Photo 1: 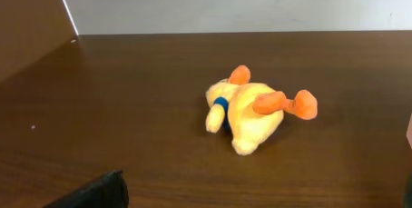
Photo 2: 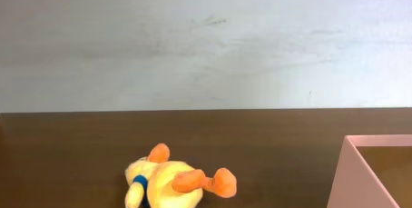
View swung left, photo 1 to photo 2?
no
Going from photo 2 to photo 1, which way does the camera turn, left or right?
left
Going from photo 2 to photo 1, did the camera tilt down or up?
down
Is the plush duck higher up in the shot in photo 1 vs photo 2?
yes
